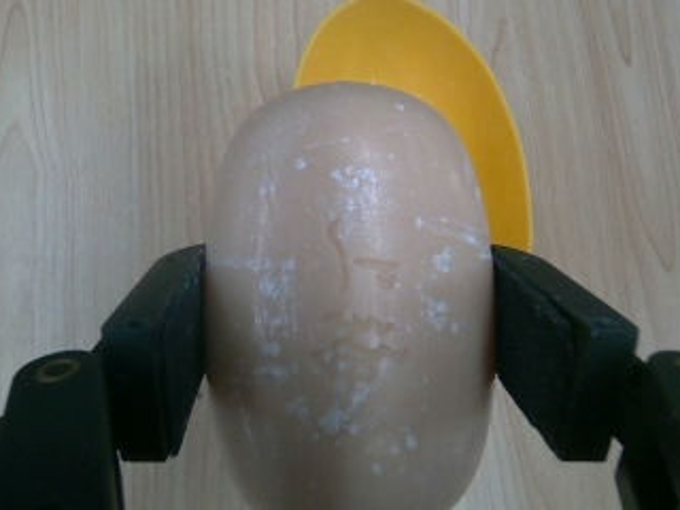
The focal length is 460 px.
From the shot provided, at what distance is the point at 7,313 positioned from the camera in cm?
18.2

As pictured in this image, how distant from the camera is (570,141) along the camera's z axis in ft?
0.721

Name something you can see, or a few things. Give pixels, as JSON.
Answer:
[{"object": "orange bowl", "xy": [455, 117]}]

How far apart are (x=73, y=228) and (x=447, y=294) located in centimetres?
17.3

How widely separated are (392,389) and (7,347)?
18.0 centimetres

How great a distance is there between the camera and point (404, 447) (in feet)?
0.251

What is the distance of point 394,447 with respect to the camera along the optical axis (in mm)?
76

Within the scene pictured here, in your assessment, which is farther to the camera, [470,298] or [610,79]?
[610,79]

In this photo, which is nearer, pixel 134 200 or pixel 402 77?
pixel 402 77

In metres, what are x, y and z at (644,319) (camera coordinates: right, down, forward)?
(0.132, 0.028, 0.209)

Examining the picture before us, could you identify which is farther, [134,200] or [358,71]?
[134,200]

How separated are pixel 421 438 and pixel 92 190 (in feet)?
0.582

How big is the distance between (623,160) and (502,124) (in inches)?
3.84

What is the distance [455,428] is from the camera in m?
0.083

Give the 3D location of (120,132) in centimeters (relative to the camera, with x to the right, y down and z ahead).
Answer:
(-9.8, -5.4, 19.9)

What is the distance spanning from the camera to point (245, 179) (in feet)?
0.269

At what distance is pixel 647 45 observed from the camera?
0.762ft

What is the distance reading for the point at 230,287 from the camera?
3.15 inches
